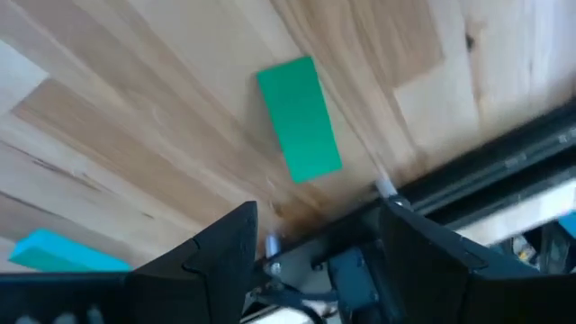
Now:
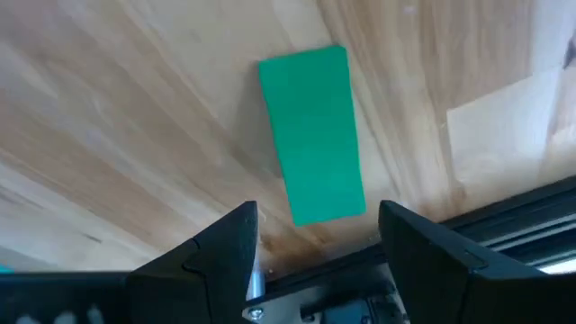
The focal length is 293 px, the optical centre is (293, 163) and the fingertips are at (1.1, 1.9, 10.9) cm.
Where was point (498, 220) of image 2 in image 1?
[458, 171]
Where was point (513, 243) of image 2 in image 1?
[477, 186]
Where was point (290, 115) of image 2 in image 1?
[281, 106]
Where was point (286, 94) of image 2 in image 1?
[276, 91]
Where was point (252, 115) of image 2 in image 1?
[257, 111]
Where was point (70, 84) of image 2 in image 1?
[140, 102]
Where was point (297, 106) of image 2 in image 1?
[285, 99]
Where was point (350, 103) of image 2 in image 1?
[319, 92]
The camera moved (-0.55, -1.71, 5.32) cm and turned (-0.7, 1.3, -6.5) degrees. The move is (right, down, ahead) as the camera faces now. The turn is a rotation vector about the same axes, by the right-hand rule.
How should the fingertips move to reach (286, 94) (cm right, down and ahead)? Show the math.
In image 1: (276, 91)
Lens distortion: small
Corrected for the turn = (276, 91) rotated by (0.7, -1.3, 6.5) degrees = (278, 85)
Shift in y = 85 - 94 = -9 px, too small to triangulate
Depth ~ 10.1 cm
Right of the camera = (x - centre x) * depth / focal length = (286 - 293) * 10.1 / 293 = -0.2 cm
Down from the camera = (y - centre y) * depth / focal length = (94 - 163) * 10.1 / 293 = -2.4 cm
Offset = (right, down, depth) - fingertips = (-0.2, -2.4, 10.1) - (1.1, 1.9, 10.9) = (-1.3, -4.3, -0.8) cm
Would the fingertips close on that exact spot? no
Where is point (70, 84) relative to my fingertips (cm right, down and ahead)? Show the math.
In image 1: (140, 102)
Lens distortion: small
Corrected for the turn = (140, 102) rotated by (0.7, -1.3, 6.5) degrees = (139, 80)
Shift in x = 139 - 70 = 69 px
Pixels from centre = 139 - 293 = -154 px
Depth = (focal length * move right - pixels from centre * move ahead) / shift = (293 * (-0.55) - (-154) * 5.32) / 69 = (-161.15 - (-819.28)) / 69 = 658.13 / 69 = 9.5 cm
Right of the camera = (x - centre x) * depth / focal length = (70 - 293) * 9.5 / 293 = -7.2 cm
Down from the camera = (y - centre y) * depth / focal length = (84 - 163) * 9.5 / 293 = -2.6 cm
Offset = (right, down, depth) - fingertips = (-7.2, -2.6, 9.5) - (1.1, 1.9, 10.9) = (-8.3, -4.5, -1.4) cm
Would the fingertips close on that exact spot? no
